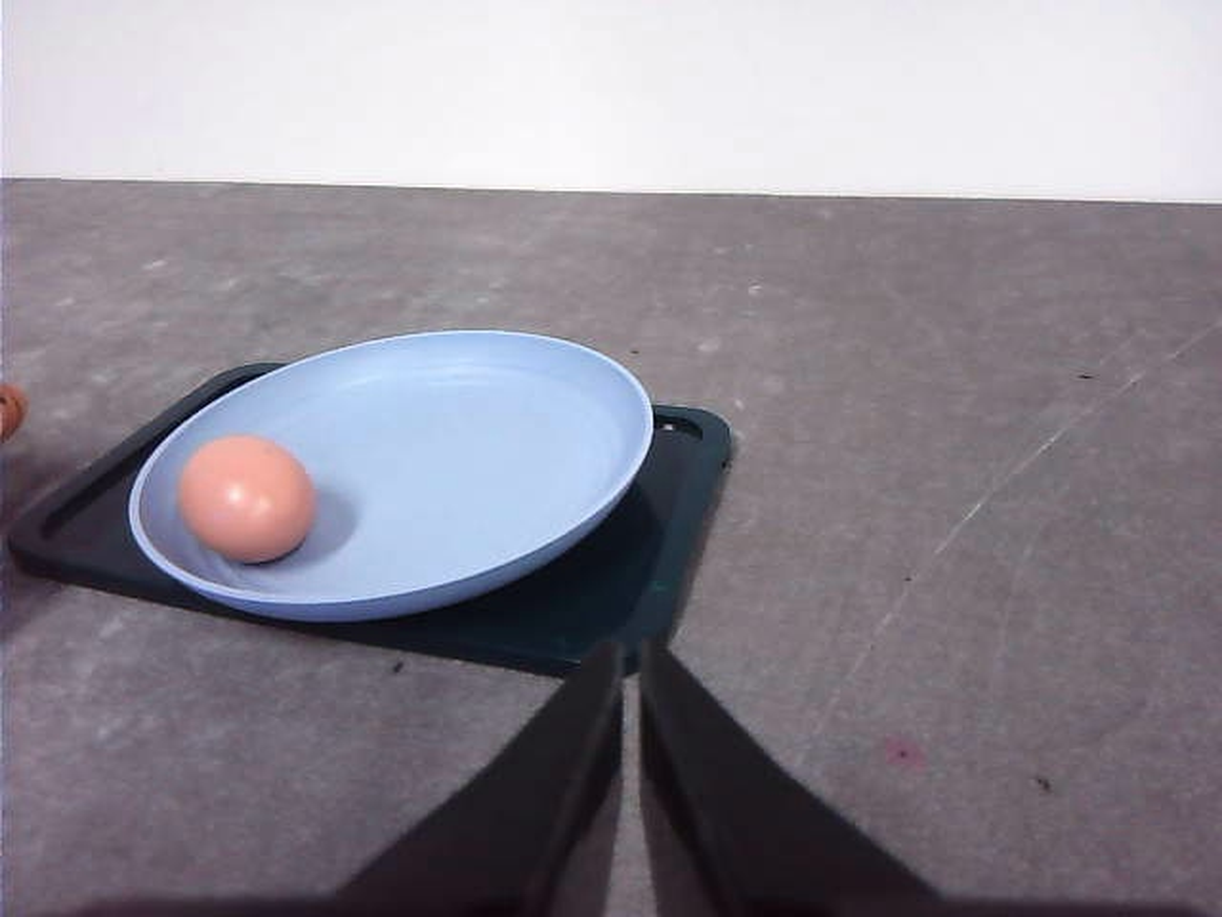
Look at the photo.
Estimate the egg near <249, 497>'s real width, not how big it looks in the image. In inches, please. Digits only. 1.9
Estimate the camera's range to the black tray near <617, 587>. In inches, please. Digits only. 12.1
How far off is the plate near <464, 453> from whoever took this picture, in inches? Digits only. 14.8
